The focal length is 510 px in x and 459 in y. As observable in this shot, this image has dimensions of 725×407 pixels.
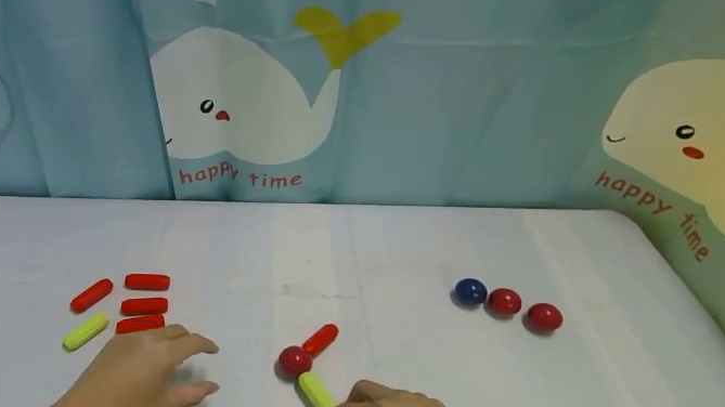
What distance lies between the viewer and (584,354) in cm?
65.0

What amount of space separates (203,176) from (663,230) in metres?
0.637

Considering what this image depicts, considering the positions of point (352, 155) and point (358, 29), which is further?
point (352, 155)

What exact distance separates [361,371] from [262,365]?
104 mm

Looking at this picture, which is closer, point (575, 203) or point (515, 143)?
point (515, 143)

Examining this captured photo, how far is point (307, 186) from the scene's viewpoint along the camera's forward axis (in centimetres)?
72.9

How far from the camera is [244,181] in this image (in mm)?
699

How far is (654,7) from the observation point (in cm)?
61.3

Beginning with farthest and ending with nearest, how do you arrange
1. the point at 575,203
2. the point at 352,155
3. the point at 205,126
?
the point at 575,203 > the point at 352,155 > the point at 205,126

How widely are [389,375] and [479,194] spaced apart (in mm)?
358

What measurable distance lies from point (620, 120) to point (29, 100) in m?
0.755

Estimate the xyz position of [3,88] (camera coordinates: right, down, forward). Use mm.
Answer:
(-423, -152, 530)

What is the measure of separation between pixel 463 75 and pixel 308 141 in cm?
19.8

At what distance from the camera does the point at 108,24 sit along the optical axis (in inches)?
19.32

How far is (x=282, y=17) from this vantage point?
0.503m

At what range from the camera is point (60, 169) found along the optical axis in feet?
2.091

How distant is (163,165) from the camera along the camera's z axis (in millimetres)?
654

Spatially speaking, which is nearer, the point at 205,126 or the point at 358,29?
the point at 358,29

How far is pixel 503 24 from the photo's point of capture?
561 mm

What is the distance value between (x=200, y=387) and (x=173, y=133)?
12.94 inches

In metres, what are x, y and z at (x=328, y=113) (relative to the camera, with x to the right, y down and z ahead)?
(-0.041, -0.123, 0.638)

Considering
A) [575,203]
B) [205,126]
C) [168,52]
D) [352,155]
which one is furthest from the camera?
[575,203]

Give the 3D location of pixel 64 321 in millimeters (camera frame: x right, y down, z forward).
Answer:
(-328, 150, 526)
